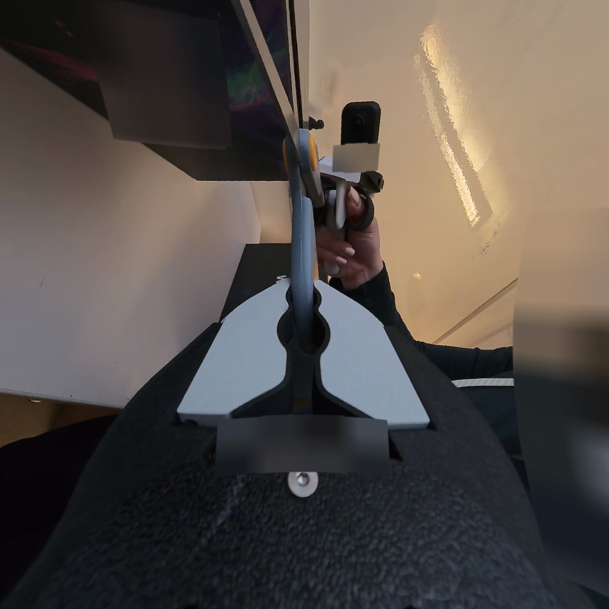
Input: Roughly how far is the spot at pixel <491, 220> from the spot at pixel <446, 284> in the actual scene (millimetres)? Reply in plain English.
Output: The distance of the spot at pixel <491, 220> from the spot at pixel <446, 284> is about 478 millimeters.
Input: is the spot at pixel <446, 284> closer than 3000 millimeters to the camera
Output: yep
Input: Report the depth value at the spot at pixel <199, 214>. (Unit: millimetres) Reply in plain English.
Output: The camera's distance to the spot at pixel <199, 214> comes out to 503 millimeters.
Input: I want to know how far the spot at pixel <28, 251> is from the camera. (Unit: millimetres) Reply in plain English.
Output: The spot at pixel <28, 251> lies at roughly 203 millimeters from the camera.
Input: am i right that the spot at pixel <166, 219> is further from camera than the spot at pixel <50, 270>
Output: yep
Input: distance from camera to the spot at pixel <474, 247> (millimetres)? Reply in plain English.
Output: The distance between the lens and the spot at pixel <474, 247> is 1173 millimeters.
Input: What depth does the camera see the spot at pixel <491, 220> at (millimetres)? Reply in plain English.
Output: The distance between the lens and the spot at pixel <491, 220> is 1032 millimeters.
